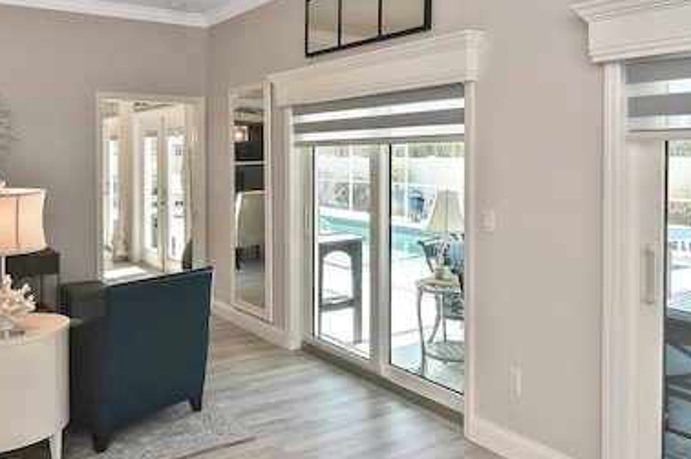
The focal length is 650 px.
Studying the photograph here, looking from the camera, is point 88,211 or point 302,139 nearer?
point 302,139

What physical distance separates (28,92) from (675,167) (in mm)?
4910

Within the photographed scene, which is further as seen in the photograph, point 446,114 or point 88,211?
point 88,211

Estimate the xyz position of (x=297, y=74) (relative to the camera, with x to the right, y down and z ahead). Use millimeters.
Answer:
(-354, -1135, 4646)

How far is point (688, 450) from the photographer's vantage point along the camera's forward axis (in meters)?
2.76

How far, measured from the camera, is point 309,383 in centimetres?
441

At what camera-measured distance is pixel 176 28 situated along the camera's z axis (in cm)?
600

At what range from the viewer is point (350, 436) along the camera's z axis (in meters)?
3.60

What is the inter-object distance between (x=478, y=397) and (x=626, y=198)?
1.35 meters

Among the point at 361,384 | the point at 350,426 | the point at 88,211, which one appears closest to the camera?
the point at 350,426

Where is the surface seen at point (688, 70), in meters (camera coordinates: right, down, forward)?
(1.30, -0.61, 2.45)

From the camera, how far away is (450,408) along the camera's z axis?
12.5 ft

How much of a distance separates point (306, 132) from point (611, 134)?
2.53m

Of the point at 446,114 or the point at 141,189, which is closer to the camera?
the point at 446,114

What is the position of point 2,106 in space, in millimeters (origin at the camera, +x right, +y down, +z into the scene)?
(-2810, -1006, 5198)

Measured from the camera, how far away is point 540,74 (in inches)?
118

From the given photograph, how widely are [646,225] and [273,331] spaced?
3260 millimetres

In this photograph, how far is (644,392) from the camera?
284 centimetres

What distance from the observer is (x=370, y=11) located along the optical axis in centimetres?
402

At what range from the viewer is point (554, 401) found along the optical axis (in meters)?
3.10

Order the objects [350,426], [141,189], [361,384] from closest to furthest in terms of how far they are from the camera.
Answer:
1. [350,426]
2. [361,384]
3. [141,189]

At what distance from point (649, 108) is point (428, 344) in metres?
2.09

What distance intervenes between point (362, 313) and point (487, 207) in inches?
63.7
